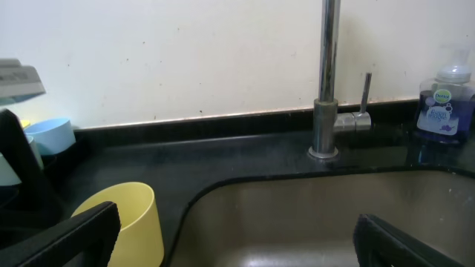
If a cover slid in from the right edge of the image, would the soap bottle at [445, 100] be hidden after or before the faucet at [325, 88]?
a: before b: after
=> a
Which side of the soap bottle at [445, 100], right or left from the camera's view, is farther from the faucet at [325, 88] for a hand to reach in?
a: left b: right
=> b
